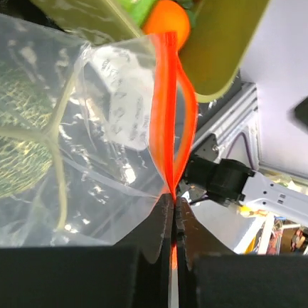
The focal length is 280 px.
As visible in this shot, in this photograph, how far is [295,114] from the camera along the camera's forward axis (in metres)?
0.13

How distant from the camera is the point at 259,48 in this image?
0.67m

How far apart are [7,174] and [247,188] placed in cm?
37.3

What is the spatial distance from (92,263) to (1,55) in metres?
0.35

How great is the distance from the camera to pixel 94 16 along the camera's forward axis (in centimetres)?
24.0

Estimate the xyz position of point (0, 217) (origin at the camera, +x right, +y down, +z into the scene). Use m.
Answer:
(-0.188, 0.078, 0.354)

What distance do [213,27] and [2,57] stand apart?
10.69 inches

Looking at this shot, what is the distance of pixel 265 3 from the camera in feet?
1.18

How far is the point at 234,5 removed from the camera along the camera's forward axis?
1.274 ft

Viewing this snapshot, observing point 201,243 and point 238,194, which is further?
point 238,194

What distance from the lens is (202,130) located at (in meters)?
0.62

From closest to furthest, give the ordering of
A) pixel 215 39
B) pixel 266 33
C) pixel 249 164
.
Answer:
pixel 215 39
pixel 266 33
pixel 249 164

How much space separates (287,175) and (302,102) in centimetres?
79.4

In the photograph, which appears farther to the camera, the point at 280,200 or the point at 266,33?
the point at 266,33

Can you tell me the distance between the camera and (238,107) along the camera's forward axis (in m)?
0.70

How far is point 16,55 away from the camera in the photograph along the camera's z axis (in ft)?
1.07

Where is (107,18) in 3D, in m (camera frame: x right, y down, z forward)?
(-0.037, -0.108, 0.228)
